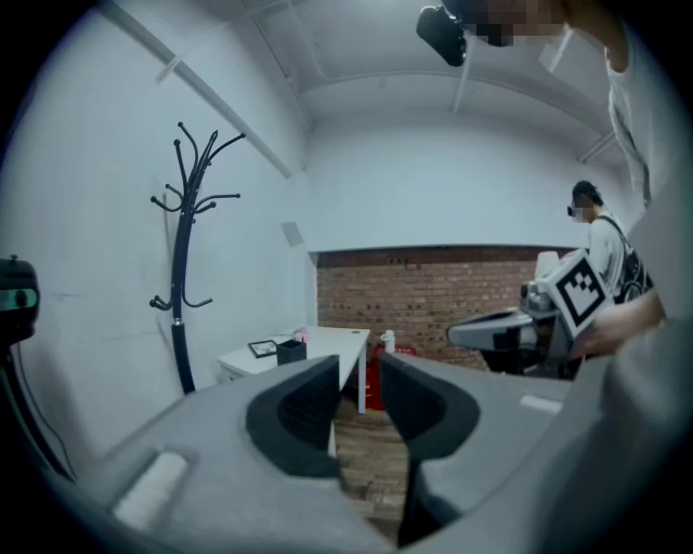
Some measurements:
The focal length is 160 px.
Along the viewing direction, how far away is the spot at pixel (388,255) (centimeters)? ~140.1 centimeters
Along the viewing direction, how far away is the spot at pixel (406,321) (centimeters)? ~132.3 centimeters
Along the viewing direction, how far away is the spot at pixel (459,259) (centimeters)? ~125.8 centimeters
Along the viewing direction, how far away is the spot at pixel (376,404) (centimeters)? ~114.3 centimeters
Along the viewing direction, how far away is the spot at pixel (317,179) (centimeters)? ~141.5 centimeters
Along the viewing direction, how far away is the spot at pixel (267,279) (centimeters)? ~110.0 centimeters
